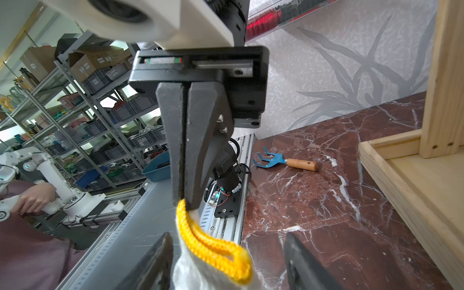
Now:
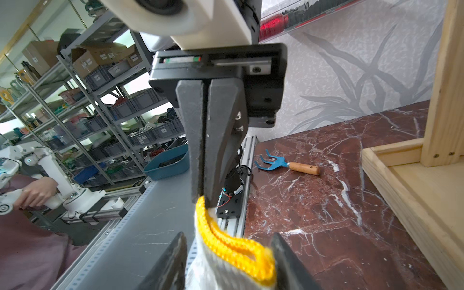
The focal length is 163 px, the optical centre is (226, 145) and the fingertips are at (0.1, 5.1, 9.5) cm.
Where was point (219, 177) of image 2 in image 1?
[201, 180]
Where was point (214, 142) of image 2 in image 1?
[194, 146]
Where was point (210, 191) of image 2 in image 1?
[190, 194]
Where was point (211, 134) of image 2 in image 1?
[190, 138]
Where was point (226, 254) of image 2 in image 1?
[207, 256]
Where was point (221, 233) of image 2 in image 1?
[203, 235]
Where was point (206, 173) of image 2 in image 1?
[186, 176]
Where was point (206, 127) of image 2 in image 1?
[186, 131]
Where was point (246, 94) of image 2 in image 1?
[229, 97]
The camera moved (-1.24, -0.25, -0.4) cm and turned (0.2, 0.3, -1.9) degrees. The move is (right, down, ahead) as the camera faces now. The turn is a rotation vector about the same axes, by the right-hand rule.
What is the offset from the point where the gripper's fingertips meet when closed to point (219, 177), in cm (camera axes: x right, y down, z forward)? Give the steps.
Same point in image 1: (201, 180)
Lens distortion: small
Corrected for the turn = (201, 180) rotated by (-0.2, -0.3, 1.9) degrees = (199, 180)
Disparity in x = 199 - 219 = -20 px
Pixels from centre = 199 - 226 = -27 px
Depth = (focal length * move right - pixels from centre * move ahead) / disparity = (163 * (-1.24) - (-27) * (-0.4)) / (-20) = (-202.12 - 10.8) / (-20) = -212.92 / (-20) = 10.6 cm
Right of the camera: about -0.5 cm
Down from the camera: about 1.9 cm
Offset = (right, down, depth) - fingertips = (-0.5, 1.9, 10.6) - (0.1, 5.1, 9.5) = (-0.6, -3.2, 1.1) cm
Between the fingers? no
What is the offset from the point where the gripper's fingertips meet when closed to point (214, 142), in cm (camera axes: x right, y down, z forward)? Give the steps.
Same point in image 1: (194, 146)
Lens distortion: small
Corrected for the turn = (194, 146) rotated by (-0.2, -0.3, 1.9) degrees = (193, 145)
Disparity in x = 193 - 214 = -21 px
Pixels from centre = 193 - 226 = -33 px
Depth = (focal length * move right - pixels from centre * move ahead) / disparity = (163 * (-1.24) - (-33) * (-0.4)) / (-21) = (-202.12 - 13.2) / (-21) = -215.32 / (-21) = 10.3 cm
Right of the camera = (x - centre x) * depth / focal length = (214 - 226) * 10.3 / 163 = -0.8 cm
Down from the camera = (y - centre y) * depth / focal length = (142 - 145) * 10.3 / 163 = -0.2 cm
Offset = (right, down, depth) - fingertips = (-0.8, -0.2, 10.3) - (0.1, 5.1, 9.5) = (-0.9, -5.3, 0.8) cm
Between the fingers? no
